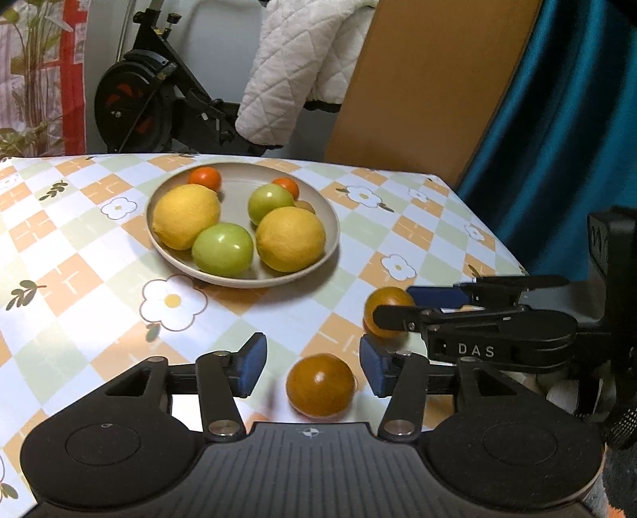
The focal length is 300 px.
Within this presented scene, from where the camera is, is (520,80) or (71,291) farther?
(520,80)

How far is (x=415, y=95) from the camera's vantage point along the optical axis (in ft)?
1.674

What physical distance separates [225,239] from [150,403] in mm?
169

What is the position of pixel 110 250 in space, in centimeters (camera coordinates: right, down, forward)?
(-19.0, -1.9, 23.5)

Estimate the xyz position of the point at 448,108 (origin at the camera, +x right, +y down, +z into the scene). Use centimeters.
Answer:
(28.6, -33.6, 51.0)

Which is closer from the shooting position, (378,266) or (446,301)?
(446,301)

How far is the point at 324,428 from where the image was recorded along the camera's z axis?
6.2cm

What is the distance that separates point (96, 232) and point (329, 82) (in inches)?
26.60

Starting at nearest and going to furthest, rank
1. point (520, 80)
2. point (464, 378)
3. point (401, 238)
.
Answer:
point (464, 378) < point (401, 238) < point (520, 80)

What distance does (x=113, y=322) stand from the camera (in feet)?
0.624

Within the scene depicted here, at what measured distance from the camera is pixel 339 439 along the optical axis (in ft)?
0.190

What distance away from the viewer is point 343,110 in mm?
570

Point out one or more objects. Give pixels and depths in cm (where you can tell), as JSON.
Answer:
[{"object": "teal curtain", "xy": [557, 139]}, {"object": "wooden panel", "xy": [430, 80], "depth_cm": 47.9}, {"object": "beige plate", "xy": [237, 283], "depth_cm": 22.0}, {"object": "exercise bike", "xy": [131, 107], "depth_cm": 89.4}, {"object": "white quilted cloth", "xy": [295, 80], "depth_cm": 62.9}]

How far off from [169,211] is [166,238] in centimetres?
2.2

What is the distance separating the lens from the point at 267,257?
0.241 m

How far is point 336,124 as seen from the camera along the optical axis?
596mm

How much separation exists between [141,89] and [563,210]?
1.341 metres

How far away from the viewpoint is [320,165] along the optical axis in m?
0.463
